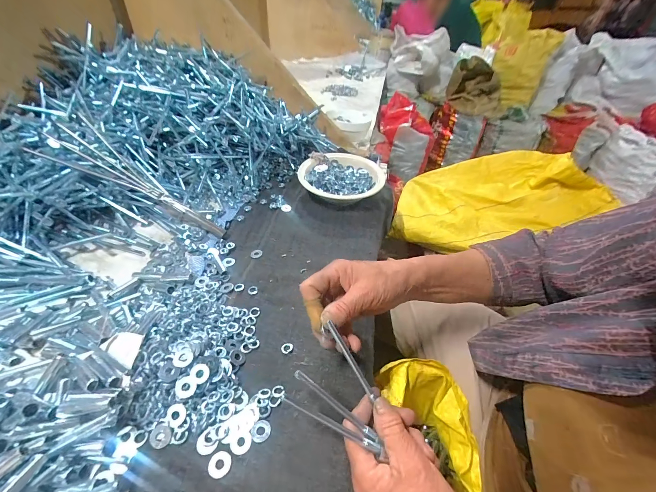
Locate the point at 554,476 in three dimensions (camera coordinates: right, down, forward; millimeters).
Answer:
(174, 178, 215)

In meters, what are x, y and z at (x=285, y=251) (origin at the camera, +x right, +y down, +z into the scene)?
(-0.071, 0.009, 0.459)

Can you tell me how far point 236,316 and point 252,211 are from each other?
238mm

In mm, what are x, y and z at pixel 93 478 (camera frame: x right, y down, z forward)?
(-197, 195, 234)

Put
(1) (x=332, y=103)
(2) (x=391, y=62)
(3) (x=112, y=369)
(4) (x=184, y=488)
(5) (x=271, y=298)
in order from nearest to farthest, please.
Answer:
(4) (x=184, y=488) → (3) (x=112, y=369) → (5) (x=271, y=298) → (1) (x=332, y=103) → (2) (x=391, y=62)

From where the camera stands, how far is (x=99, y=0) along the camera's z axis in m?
0.639

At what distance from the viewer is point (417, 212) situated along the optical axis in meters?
0.765

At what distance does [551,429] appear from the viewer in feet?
0.764

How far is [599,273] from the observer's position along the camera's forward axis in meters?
0.265

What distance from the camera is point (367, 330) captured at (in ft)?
1.188

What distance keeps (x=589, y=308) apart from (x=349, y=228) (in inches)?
13.43

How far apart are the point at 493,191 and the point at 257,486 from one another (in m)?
0.828

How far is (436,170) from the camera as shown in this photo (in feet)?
2.853

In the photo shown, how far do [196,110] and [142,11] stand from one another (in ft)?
1.146

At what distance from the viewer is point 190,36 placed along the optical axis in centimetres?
69.1

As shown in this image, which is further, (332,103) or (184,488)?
(332,103)

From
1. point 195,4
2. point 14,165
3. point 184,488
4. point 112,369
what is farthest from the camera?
point 195,4

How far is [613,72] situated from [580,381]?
2320mm

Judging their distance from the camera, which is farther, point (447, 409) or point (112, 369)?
point (447, 409)

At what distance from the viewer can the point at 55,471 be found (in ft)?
0.730

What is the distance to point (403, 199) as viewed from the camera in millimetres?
812

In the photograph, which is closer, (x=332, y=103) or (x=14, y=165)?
(x=14, y=165)

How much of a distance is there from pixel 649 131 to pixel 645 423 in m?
2.146
